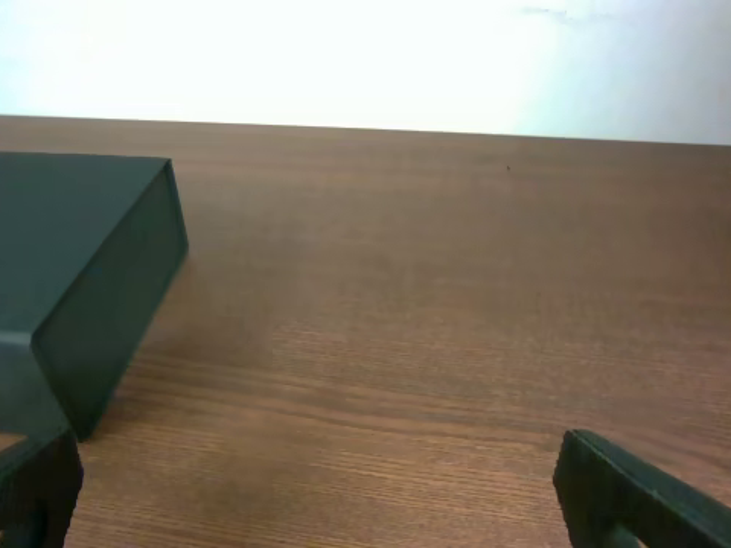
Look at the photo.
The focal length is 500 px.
Which is closer to where the photo was taken from, the surface at 530,516 or the surface at 418,276?
surface at 530,516
What's the depth of the surface at 247,471 in this frame (centimeters)? Leave out the unit.
25.2
What's the depth of the surface at 300,452 in this frame (centimeters)? Leave out the unit.
26.2
Can you tell if the surface at 469,76 is closer to the camera than the surface at 61,197? Yes or no?
No
How far away from the viewer does the surface at 280,410 sit (centimeters)? Leave out the unit.
28.2
Compute the norm of the vector from the surface at 280,410 to the surface at 300,452. In centimeters, please. Leave out the unit.
3.0
